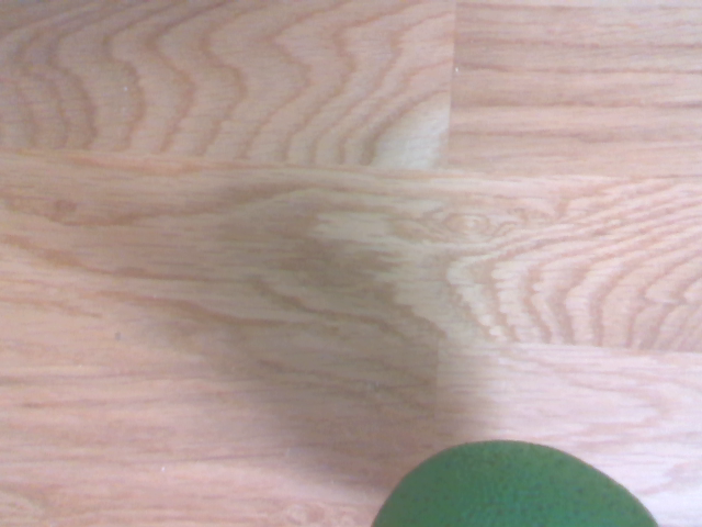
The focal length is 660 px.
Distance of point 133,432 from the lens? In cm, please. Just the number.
20.2
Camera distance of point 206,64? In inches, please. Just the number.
8.0
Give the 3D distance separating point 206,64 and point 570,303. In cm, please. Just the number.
13.0
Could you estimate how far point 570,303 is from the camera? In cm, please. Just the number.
19.4
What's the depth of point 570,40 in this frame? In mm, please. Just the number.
197
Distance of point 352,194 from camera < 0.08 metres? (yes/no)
no
